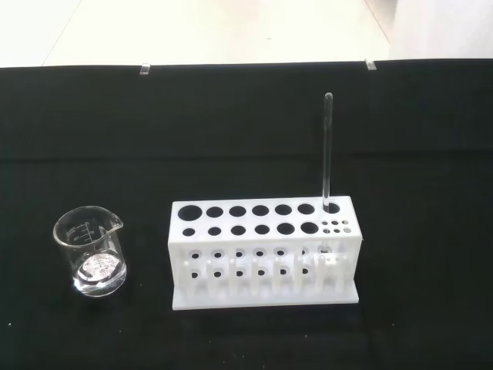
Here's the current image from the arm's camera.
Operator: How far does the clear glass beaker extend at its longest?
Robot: around 4.4 inches
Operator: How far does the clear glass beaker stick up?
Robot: around 3.3 inches
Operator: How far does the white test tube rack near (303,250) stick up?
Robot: around 3.5 inches
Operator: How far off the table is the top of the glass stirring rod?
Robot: around 9.7 inches
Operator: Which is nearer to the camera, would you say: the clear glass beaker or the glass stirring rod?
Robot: the glass stirring rod
